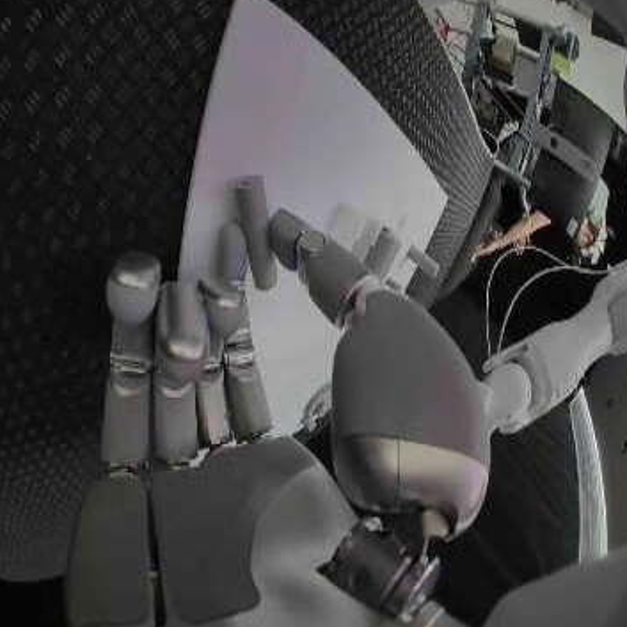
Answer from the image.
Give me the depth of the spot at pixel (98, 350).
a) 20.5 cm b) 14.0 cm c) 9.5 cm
c
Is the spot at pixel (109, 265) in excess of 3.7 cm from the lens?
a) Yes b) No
a
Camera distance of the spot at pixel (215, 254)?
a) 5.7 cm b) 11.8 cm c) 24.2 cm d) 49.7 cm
b
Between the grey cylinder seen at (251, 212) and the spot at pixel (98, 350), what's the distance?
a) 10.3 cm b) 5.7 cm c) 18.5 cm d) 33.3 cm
a
